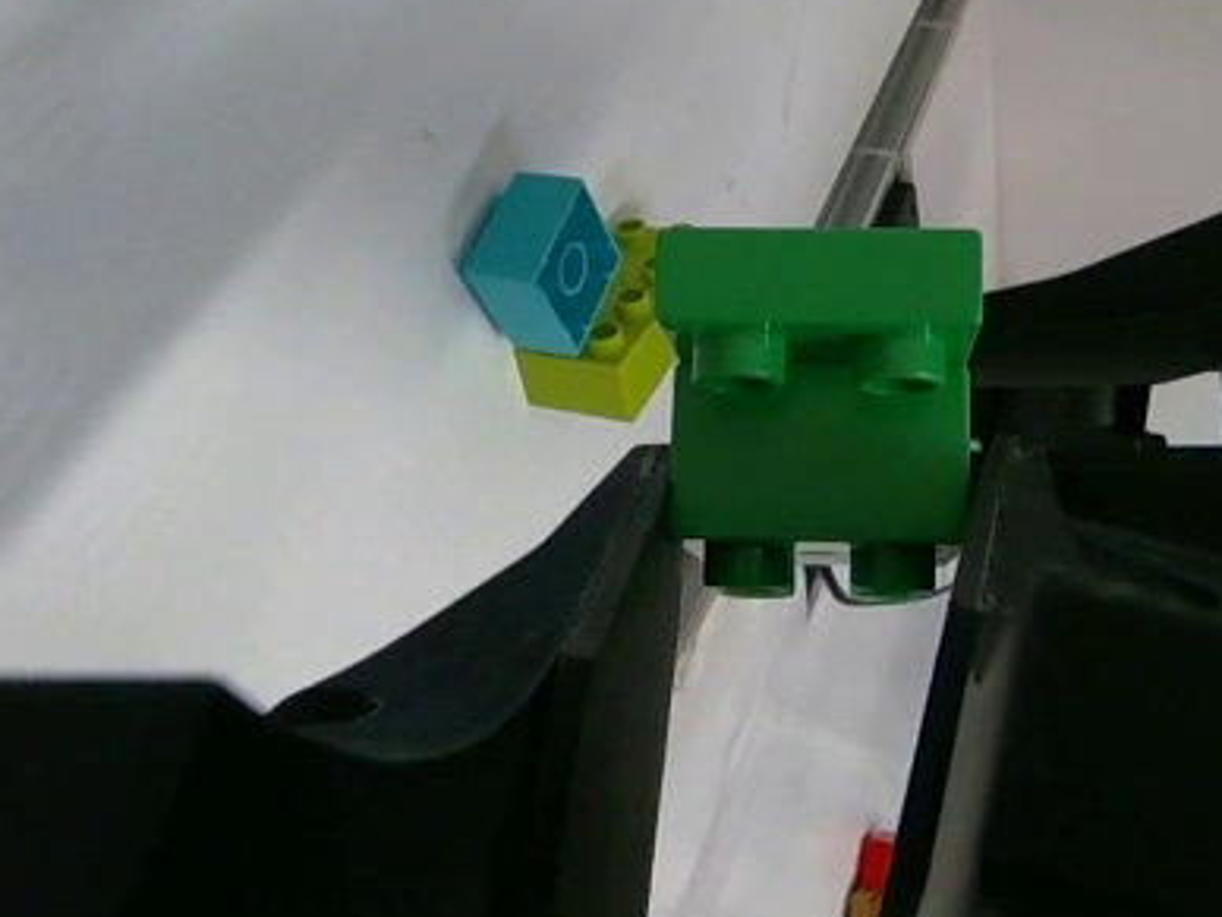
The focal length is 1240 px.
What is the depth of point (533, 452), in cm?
33.8
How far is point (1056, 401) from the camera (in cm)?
53.3
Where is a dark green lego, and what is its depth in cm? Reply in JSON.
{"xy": [826, 341], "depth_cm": 12.6}
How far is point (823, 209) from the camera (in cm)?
55.8
